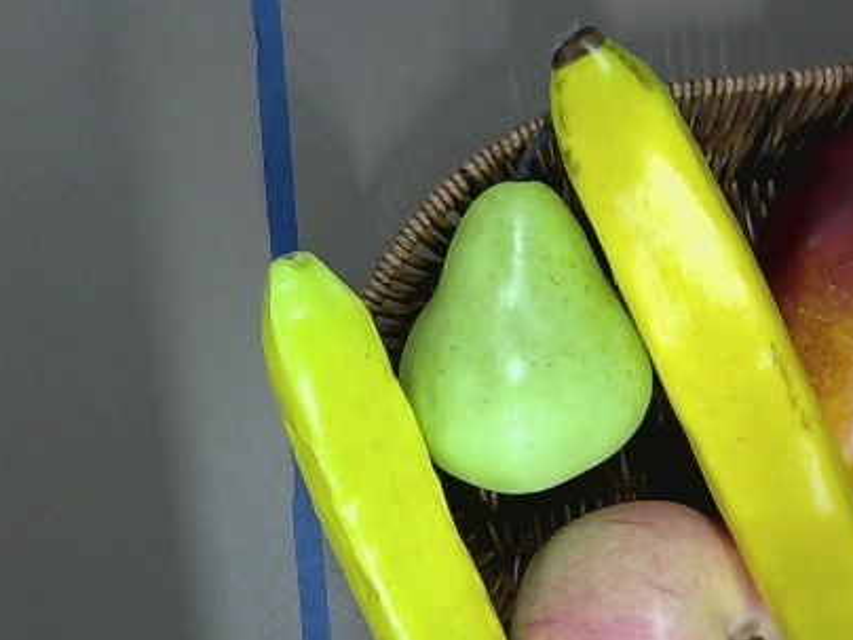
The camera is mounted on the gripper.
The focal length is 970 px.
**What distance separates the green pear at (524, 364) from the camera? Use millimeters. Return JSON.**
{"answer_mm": 273}

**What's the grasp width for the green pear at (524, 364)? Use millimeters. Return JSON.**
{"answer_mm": 68}

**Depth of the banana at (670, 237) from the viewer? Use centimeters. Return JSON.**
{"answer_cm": 27.0}

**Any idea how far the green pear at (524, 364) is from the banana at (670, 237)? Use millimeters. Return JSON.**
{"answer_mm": 53}

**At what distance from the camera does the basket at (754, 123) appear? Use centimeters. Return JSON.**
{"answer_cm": 31.2}

